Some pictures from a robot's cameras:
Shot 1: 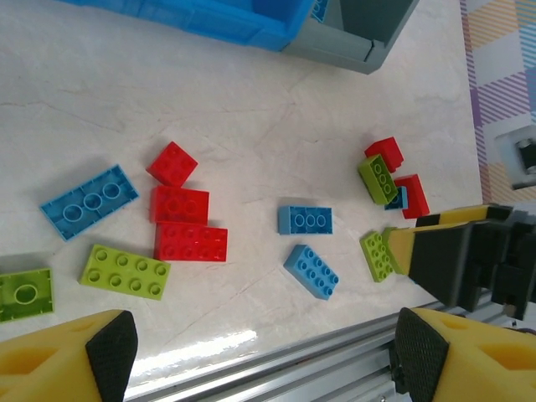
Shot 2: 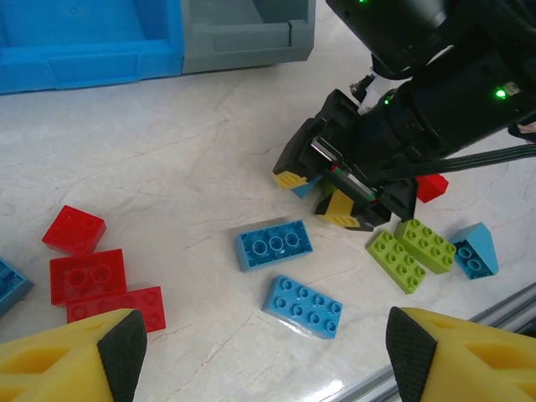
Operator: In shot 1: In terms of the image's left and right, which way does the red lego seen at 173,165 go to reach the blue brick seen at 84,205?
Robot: left
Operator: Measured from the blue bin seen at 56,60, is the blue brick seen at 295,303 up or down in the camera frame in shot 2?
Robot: down
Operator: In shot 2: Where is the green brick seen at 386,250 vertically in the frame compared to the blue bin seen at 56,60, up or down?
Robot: down
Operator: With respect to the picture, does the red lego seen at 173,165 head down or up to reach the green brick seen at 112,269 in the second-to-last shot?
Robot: down
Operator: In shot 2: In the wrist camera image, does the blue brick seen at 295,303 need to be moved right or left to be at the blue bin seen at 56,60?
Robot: left
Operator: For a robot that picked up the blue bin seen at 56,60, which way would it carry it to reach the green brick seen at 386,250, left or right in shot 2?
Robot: right
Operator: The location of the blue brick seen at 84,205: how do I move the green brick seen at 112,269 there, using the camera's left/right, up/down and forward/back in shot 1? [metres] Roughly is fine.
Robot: 0.02 meters to the left, then 0.05 meters up, then 0.01 meters back
